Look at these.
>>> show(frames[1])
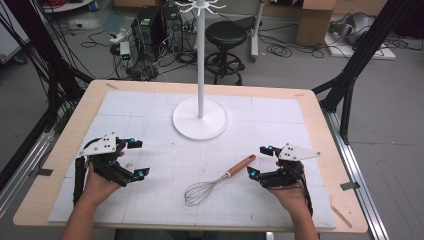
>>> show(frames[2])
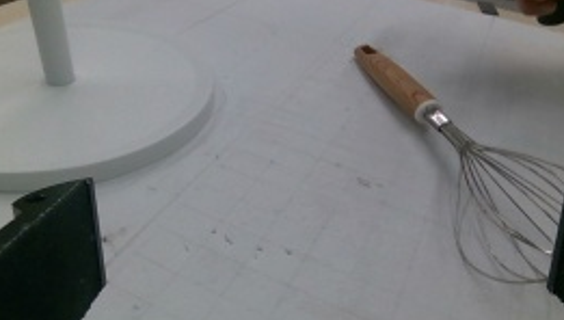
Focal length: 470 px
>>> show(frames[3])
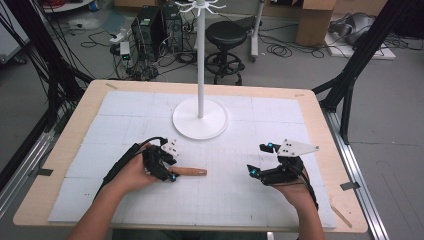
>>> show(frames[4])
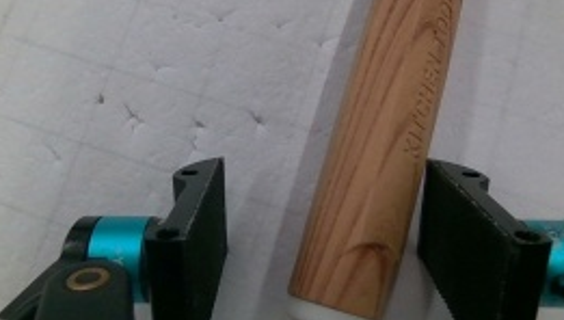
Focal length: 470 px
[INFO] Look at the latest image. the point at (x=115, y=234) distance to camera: 73 millimetres.
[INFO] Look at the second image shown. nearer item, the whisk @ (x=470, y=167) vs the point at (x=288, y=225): The point at (x=288, y=225).
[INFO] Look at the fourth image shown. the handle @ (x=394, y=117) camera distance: 93 millimetres.
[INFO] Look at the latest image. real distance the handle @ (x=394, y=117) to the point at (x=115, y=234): 56 millimetres.
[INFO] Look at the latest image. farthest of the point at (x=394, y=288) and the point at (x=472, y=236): The point at (x=394, y=288).
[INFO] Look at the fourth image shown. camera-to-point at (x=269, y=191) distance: 110 millimetres.
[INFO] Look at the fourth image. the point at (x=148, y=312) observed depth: 89 millimetres.
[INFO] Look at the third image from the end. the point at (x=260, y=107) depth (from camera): 338 millimetres.
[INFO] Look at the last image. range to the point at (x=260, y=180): 111 millimetres.
